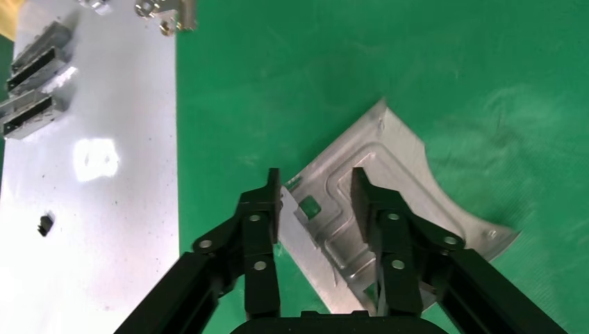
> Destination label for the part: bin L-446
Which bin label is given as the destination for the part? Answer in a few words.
Bin L-446
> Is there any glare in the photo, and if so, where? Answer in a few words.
Yes, on the white surface at left
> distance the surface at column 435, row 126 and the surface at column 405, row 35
8 cm
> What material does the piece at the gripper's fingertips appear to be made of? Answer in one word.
Metal
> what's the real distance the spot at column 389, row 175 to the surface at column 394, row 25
13 cm
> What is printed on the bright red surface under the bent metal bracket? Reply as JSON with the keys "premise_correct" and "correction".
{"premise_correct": false, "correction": "The surface under the metal bracket is green, not red, and no printing is visible on it."}
